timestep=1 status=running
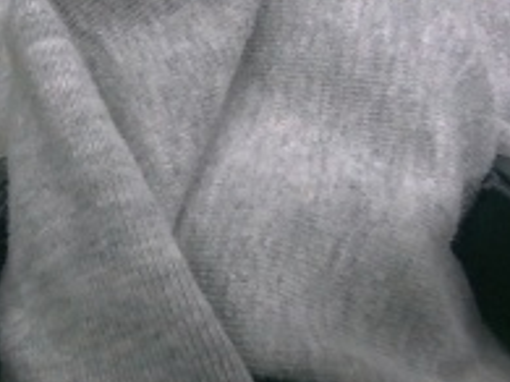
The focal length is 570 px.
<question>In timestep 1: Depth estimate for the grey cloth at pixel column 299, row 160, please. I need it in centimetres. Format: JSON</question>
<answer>{"result_cm": 8.1}</answer>
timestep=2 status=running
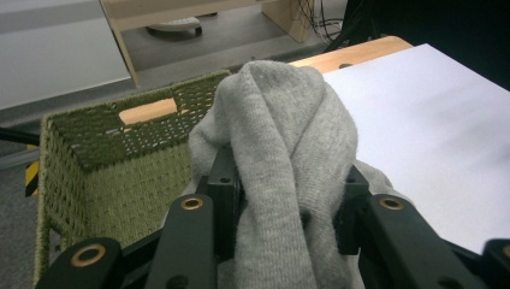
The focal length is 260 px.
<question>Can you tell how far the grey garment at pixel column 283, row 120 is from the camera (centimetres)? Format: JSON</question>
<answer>{"result_cm": 8.8}</answer>
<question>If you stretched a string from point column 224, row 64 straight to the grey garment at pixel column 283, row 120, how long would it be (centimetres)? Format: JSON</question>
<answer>{"result_cm": 176.6}</answer>
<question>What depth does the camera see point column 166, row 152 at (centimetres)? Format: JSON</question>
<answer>{"result_cm": 44.3}</answer>
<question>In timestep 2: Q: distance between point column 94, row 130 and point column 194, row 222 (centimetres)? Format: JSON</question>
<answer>{"result_cm": 38.1}</answer>
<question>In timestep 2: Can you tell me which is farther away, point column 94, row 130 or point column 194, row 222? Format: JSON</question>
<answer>{"result": "point column 94, row 130"}</answer>
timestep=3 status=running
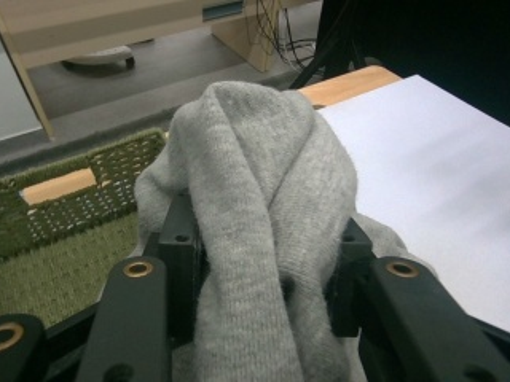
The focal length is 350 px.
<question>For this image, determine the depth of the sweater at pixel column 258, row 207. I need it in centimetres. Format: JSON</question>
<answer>{"result_cm": 8.0}</answer>
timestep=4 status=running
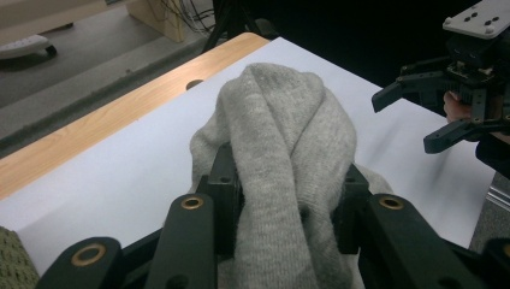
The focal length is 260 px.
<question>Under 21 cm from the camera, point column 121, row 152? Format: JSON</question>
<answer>{"result": false}</answer>
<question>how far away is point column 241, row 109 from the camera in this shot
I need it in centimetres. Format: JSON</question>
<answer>{"result_cm": 9.1}</answer>
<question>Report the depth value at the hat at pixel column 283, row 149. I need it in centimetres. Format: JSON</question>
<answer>{"result_cm": 8.2}</answer>
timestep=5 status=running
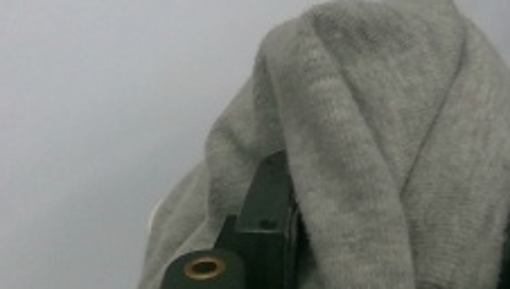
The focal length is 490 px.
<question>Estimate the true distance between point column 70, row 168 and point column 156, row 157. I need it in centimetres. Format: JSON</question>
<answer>{"result_cm": 4.3}</answer>
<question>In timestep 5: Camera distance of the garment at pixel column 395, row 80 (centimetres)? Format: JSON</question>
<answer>{"result_cm": 9.2}</answer>
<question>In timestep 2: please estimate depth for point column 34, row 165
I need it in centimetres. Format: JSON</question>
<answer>{"result_cm": 120.7}</answer>
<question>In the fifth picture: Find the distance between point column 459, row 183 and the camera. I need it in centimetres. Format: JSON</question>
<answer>{"result_cm": 8.0}</answer>
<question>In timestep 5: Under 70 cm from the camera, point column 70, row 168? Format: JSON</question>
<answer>{"result": true}</answer>
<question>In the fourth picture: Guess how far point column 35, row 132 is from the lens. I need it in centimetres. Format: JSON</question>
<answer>{"result_cm": 124.7}</answer>
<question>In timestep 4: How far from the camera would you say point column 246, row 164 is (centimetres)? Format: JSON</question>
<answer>{"result_cm": 8.2}</answer>
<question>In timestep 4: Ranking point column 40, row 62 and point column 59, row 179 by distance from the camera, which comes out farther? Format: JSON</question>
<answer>{"result": "point column 40, row 62"}</answer>
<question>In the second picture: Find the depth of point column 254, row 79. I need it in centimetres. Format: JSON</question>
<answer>{"result_cm": 9.2}</answer>
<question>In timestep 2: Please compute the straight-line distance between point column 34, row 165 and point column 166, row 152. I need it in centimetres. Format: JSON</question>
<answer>{"result_cm": 116.8}</answer>
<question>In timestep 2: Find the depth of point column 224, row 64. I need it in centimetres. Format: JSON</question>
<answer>{"result_cm": 175.8}</answer>
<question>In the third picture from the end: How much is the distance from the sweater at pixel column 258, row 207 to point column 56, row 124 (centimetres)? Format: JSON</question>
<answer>{"result_cm": 181.4}</answer>
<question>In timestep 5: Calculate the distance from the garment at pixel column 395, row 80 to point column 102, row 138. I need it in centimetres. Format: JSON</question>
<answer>{"result_cm": 21.8}</answer>
